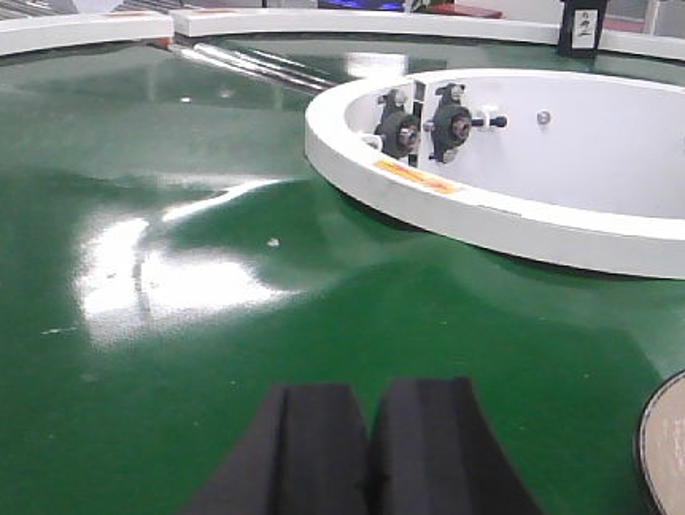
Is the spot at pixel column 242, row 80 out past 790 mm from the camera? Yes
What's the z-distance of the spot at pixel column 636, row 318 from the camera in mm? 516 mm
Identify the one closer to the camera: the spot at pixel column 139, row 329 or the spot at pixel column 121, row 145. The spot at pixel column 139, row 329
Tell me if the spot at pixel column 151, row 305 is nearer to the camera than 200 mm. No
